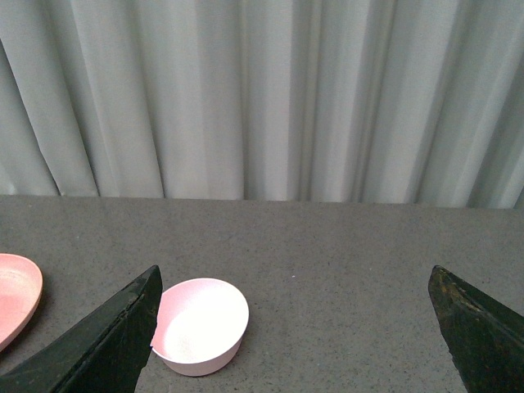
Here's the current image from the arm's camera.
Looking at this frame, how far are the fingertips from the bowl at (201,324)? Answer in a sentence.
Distance from the claw tips to the bowl at (201,324) is estimated at 0.370 meters.
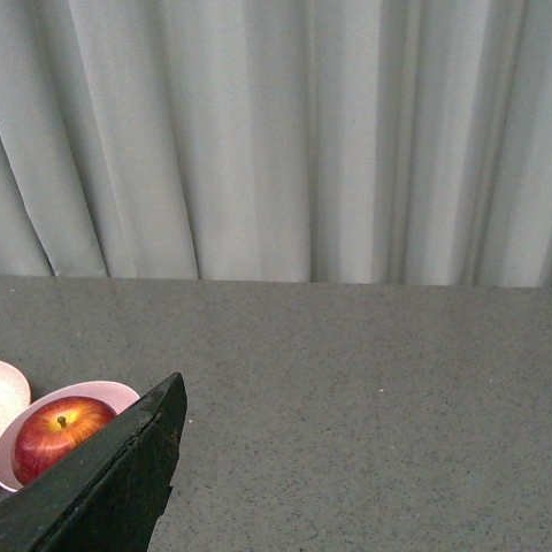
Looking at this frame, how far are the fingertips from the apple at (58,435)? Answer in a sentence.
Distance from the claw tips to the apple at (58,435) is estimated at 0.360 meters.
